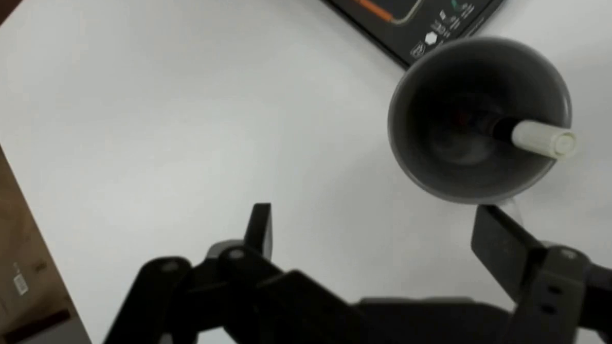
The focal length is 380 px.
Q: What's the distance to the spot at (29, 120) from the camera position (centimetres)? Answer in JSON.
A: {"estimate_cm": 49.7}
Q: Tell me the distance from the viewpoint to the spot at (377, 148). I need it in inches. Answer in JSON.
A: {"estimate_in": 13.4}
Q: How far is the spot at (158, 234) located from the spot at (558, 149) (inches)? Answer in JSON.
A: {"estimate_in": 16.0}
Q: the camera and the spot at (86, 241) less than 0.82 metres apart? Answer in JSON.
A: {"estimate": true}
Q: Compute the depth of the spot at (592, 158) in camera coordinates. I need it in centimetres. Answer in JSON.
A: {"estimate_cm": 28.5}
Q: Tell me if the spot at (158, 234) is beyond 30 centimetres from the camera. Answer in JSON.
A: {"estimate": true}
